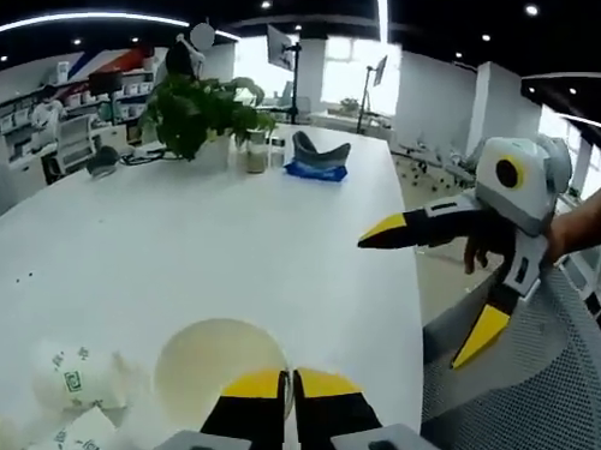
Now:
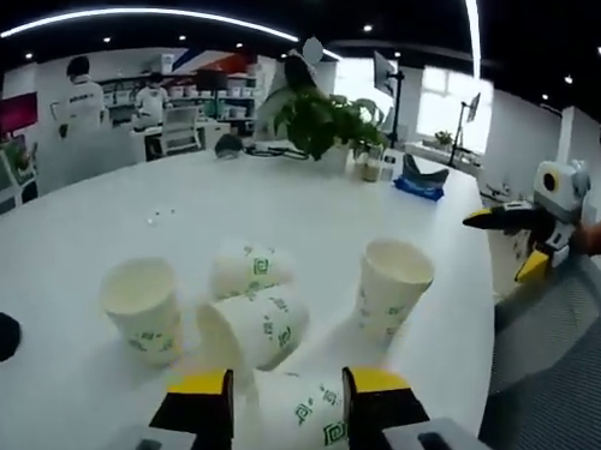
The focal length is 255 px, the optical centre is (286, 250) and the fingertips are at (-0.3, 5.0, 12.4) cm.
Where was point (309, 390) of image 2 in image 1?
out of view
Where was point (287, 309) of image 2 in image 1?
out of view
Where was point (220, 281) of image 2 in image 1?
[47, 401]
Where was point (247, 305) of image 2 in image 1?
out of view
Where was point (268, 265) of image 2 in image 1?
[80, 379]
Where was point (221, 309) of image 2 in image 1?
out of view
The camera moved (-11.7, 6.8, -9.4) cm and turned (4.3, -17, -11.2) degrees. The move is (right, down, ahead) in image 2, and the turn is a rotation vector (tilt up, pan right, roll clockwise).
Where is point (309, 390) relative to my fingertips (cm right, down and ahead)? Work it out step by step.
In image 1: out of view, so can't triangulate
Depth by eye ≈ 13.9 cm
Right of the camera ≈ 1.4 cm
Down from the camera ≈ 8.6 cm
Offset = (right, down, depth) - fingertips = (1.4, 8.6, 13.9) - (-0.3, 5.0, 12.4) = (1.7, 3.6, 1.5) cm
Would closing now pinch that exact spot? no
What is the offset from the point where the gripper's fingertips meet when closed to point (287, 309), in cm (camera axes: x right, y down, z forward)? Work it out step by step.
In image 1: out of view, so can't triangulate
Depth by eye ≈ 21.0 cm
Right of the camera = (x - centre x) × depth / focal length = (287 - 286) × 21.0 / 255 = 0.1 cm
Down from the camera = (y - centre y) × depth / focal length = (309 - 250) × 21.0 / 255 = 4.9 cm
Offset = (right, down, depth) - fingertips = (0.1, 4.9, 21.0) - (-0.3, 5.0, 12.4) = (0.4, -0.1, 8.6) cm
Would closing now pinch that exact spot? no
